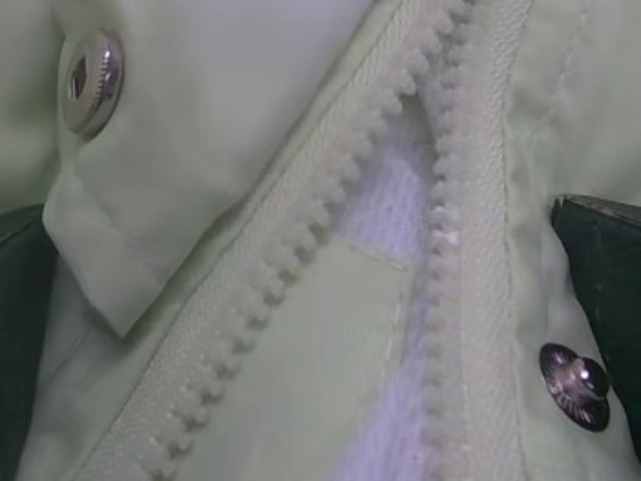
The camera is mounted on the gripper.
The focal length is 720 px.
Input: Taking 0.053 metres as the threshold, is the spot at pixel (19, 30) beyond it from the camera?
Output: Yes.
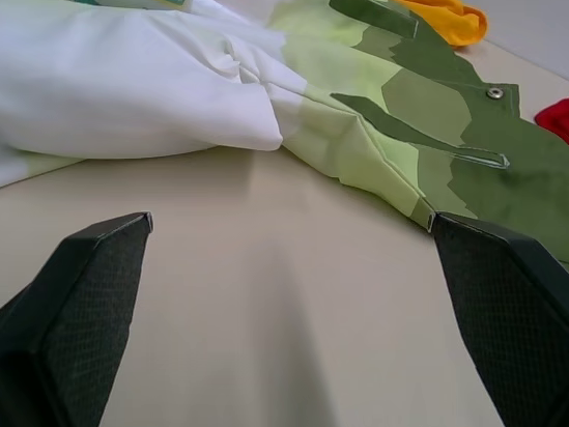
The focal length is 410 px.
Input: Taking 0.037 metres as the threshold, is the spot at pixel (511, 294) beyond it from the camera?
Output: Yes.
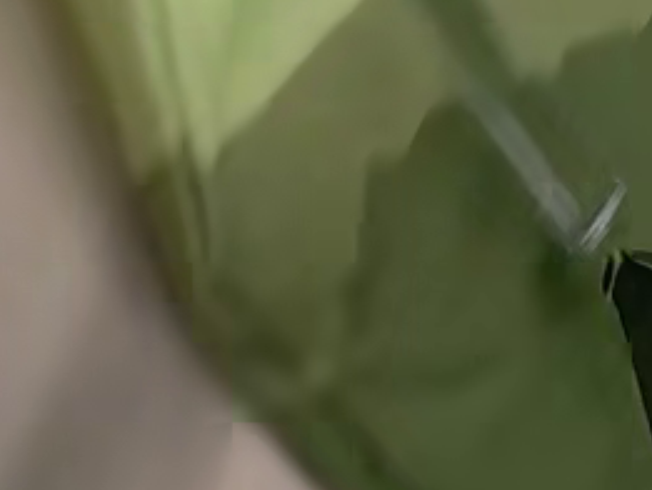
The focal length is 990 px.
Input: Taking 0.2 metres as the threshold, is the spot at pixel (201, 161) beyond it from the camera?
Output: No.
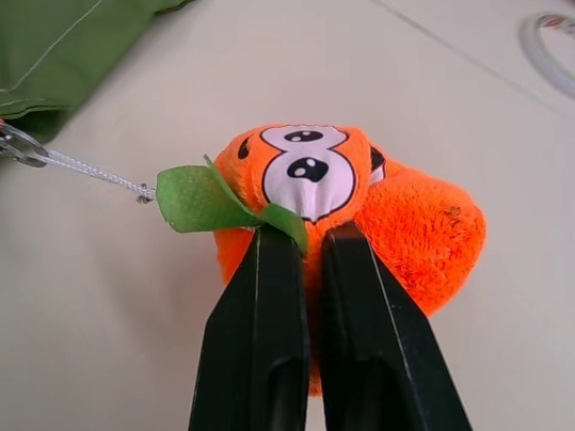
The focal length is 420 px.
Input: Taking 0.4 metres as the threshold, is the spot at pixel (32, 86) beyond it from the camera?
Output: No.
